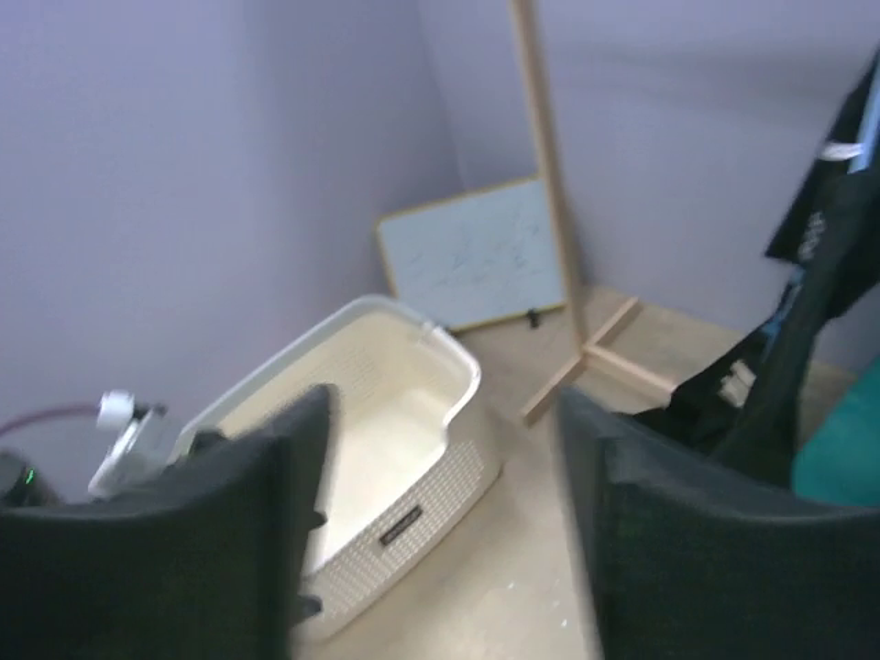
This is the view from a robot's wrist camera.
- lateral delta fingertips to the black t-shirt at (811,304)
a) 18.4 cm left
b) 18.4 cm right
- b) 18.4 cm right
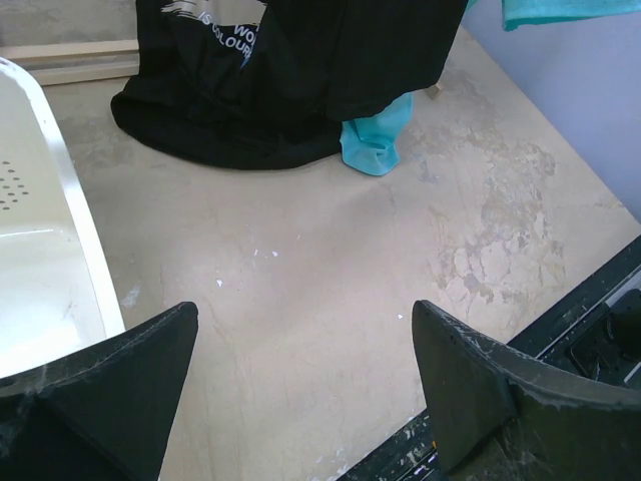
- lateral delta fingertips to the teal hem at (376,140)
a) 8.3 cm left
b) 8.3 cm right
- b) 8.3 cm right
